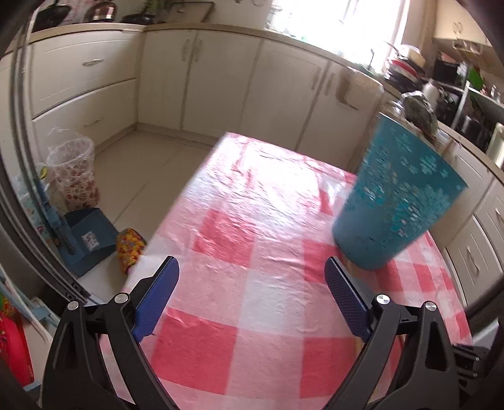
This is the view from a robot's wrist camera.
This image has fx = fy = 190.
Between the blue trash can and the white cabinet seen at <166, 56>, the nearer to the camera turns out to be the blue trash can.
